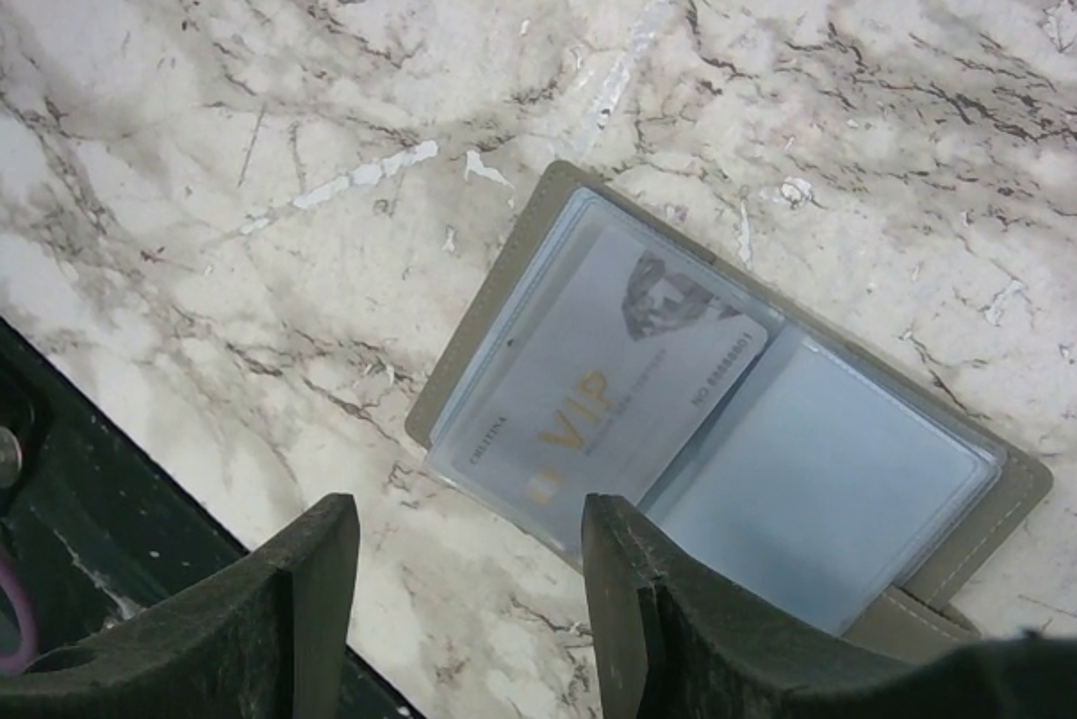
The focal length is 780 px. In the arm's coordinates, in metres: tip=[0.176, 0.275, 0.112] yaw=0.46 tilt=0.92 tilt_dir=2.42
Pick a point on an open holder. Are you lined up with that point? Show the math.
Open holder: pixel (817, 480)
Spot straight below the gripper: (613, 462)
Gap right in the image ≈ 0.056 m
Gap up in the image ≈ -0.002 m
Image right, in the arm's axes = (cos(yaw), sin(yaw)) = (cos(0.46), sin(0.46)) = (0.896, 0.444)
Image up, in the arm's axes = (-sin(yaw), cos(yaw)) = (-0.444, 0.896)
Move = gap right × image right + gap up × image up = 0.056 × (0.896, 0.444) + (-0.002) × (-0.444, 0.896) = (0.051, 0.023) m
Target = tip + move = (0.176, 0.275) + (0.051, 0.023) = (0.227, 0.298) m
Length of the move = √(0.051² + 0.023²) = 0.056 m
Lined up (within 0.02 m)? 0.056 ≥ 0.02, so no
